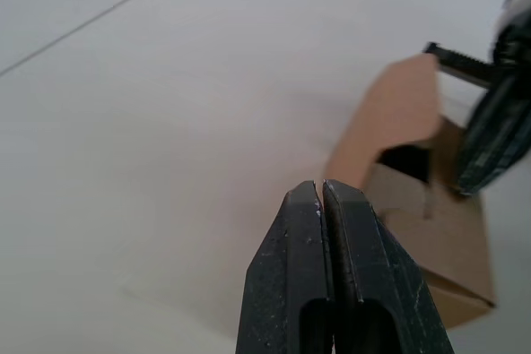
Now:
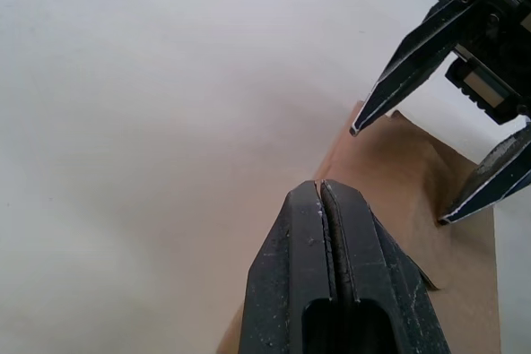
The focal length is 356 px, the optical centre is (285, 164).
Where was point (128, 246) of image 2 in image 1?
[227, 247]
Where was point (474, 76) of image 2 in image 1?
moved
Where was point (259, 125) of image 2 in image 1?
[296, 127]
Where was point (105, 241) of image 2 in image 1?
[209, 246]
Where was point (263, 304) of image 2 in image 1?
on the gripper
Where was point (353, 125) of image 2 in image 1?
moved
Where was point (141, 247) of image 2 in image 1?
[235, 246]
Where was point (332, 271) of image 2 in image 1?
on the gripper
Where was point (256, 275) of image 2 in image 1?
on the gripper
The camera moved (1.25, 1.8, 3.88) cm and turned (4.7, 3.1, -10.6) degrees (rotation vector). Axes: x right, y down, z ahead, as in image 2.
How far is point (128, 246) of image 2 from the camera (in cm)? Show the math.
In image 1: (227, 247)
Lens distortion: small
Without the rotation = (227, 247) rotated by (-4.7, -3.1, 10.6) degrees = (188, 265)
Shift in x = 188 − 128 = 60 px
Pixels from centre = 188 − 285 = -97 px
Depth = (focal length × move right − pixels from centre × move ahead) / shift = (356 × 1.25 − (-97) × 3.88) / 60 = (445 − (-376.36)) / 60 = 821.36 / 60 = 13.7 cm
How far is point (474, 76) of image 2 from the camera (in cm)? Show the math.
In image 1: it moved, so can't triangulate
Depth ≈ 16.4 cm
